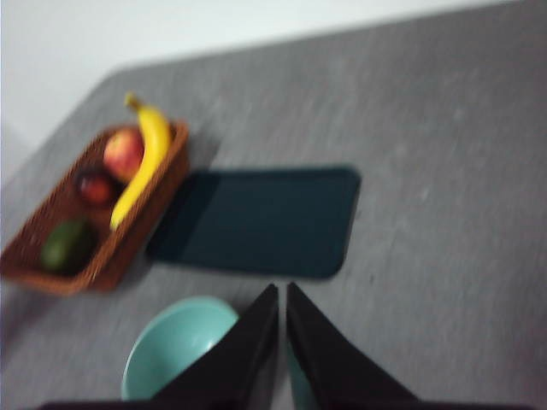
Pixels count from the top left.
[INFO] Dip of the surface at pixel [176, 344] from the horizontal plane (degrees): 61
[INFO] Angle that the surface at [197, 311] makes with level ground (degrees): 73
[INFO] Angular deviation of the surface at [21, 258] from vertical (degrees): 12
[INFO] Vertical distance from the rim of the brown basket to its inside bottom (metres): 0.057
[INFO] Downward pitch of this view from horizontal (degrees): 46
